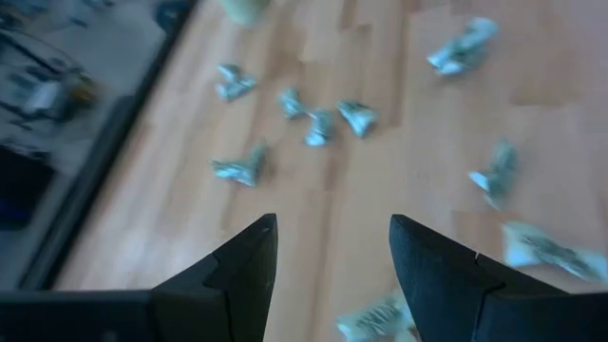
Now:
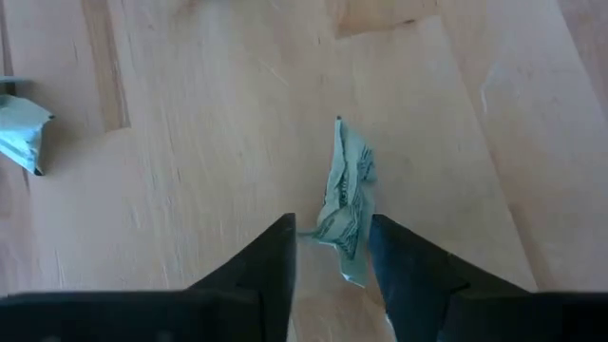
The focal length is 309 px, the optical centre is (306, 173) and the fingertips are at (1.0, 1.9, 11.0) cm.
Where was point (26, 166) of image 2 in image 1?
[357, 133]
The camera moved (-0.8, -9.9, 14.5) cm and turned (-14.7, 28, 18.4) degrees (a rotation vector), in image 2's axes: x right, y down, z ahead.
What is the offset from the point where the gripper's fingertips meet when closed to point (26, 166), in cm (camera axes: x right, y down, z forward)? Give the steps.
Match in image 1: (357, 133)
Lens distortion: small
With the camera's turn undone = (357, 133) rotated by (14.7, -28, -18.4) degrees = (169, 53)
Disparity in x = 169 - 26 = 143 px
Pixels from centre = 169 - 306 = -137 px
Depth = (focal length * move right - pixels from centre * move ahead) / disparity = (309 * (-0.8) - (-137) * 14.5) / 143 = (-247.2 - (-1986.5)) / 143 = 1739.3 / 143 = 12.2 cm
Right of the camera: about -11.3 cm
Down from the camera: about -0.3 cm
Offset = (right, down, depth) - fingertips = (-11.3, -0.3, 12.2) - (1.0, 1.9, 11.0) = (-12.3, -2.2, 1.2) cm
Between the fingers? no
